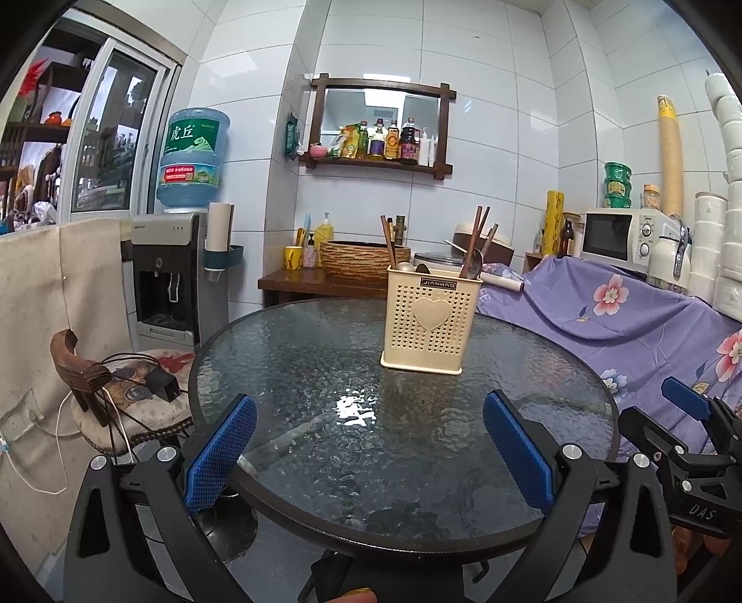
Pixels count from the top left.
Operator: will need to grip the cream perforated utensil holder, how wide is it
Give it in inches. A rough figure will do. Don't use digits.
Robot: five inches
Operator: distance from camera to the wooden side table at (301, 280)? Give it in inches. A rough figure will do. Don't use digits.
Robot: forty-three inches
